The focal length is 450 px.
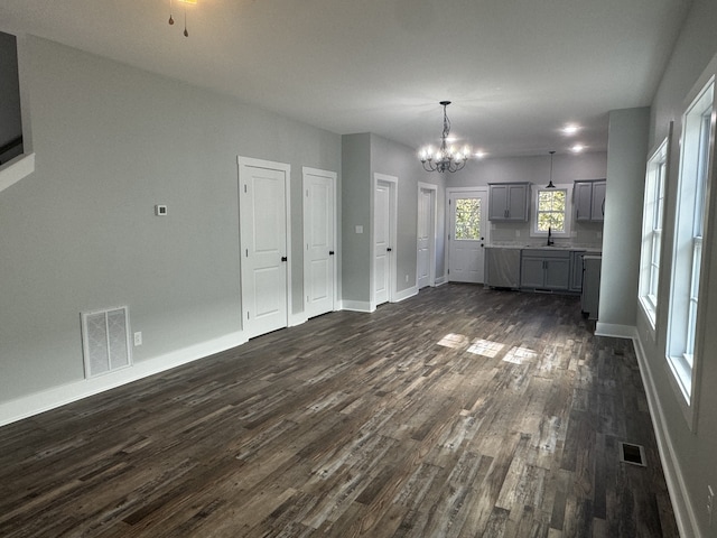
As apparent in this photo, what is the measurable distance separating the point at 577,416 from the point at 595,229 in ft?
21.7

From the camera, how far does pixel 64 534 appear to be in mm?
2029

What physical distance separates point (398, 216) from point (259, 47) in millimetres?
4555

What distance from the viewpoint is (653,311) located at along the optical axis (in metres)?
4.06

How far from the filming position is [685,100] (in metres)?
2.68

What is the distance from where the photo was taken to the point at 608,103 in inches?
198

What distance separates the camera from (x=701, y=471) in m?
1.83

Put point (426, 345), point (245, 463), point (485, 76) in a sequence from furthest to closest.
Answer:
point (426, 345) > point (485, 76) > point (245, 463)

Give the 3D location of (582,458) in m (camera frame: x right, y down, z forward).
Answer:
(1.34, 1.14, 2.68)

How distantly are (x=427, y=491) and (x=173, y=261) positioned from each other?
3139 millimetres

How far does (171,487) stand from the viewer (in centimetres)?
239

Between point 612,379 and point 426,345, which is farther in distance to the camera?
point 426,345

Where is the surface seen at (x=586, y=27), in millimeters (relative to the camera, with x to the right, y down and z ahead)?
(1557, -1649, 3055)

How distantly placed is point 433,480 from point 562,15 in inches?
117

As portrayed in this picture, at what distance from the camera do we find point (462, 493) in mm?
2338

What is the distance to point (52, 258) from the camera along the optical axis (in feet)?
11.0

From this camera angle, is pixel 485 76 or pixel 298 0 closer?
pixel 298 0

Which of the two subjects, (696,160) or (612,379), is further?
(612,379)

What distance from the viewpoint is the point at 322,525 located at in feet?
6.84

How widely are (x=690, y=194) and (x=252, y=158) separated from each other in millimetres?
4144

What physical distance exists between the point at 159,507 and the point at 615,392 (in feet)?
11.3

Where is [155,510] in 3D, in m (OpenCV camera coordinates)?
(-1.00, 1.18, 2.20)

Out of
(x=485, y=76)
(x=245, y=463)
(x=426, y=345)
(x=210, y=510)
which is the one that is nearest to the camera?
(x=210, y=510)
